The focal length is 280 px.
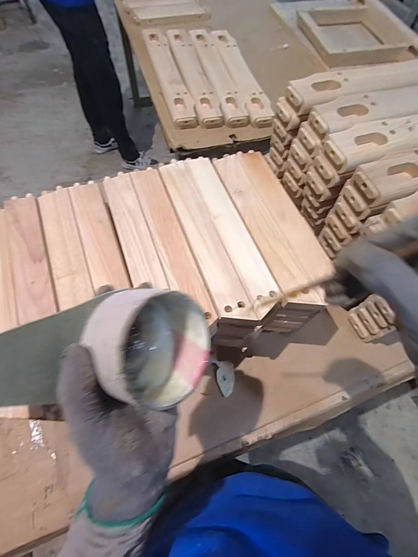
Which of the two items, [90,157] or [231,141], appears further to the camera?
[90,157]

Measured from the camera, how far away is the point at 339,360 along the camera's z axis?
21.10 inches

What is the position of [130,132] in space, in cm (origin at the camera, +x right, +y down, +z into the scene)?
(-51.0, -94.4, 183.1)

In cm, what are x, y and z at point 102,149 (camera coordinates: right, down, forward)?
(-67.3, -81.4, 178.9)

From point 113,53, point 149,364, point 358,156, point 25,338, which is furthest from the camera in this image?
point 113,53

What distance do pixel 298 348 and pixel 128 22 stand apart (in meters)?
1.244

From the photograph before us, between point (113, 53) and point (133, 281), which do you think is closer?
point (133, 281)

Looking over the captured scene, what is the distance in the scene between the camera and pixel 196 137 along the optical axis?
769mm

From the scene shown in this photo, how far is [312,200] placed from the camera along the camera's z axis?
0.527m

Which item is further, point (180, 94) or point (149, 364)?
point (180, 94)

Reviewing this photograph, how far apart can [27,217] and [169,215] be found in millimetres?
201

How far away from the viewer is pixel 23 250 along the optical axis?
0.380 meters

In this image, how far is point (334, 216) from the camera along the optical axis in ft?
1.615

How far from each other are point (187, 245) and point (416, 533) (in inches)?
55.58

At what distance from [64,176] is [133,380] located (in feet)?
5.953

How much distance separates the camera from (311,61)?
95.9cm

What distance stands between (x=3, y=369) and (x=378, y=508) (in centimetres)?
141.8

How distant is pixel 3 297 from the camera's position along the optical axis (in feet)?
1.142

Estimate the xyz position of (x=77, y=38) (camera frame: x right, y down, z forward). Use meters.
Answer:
(-0.582, -1.060, 1.253)

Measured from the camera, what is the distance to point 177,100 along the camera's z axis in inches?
31.65

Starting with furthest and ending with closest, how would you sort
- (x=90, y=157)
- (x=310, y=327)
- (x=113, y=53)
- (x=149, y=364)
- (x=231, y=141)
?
(x=113, y=53)
(x=90, y=157)
(x=231, y=141)
(x=310, y=327)
(x=149, y=364)

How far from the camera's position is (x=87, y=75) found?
4.486 feet

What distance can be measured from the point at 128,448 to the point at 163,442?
0.112ft
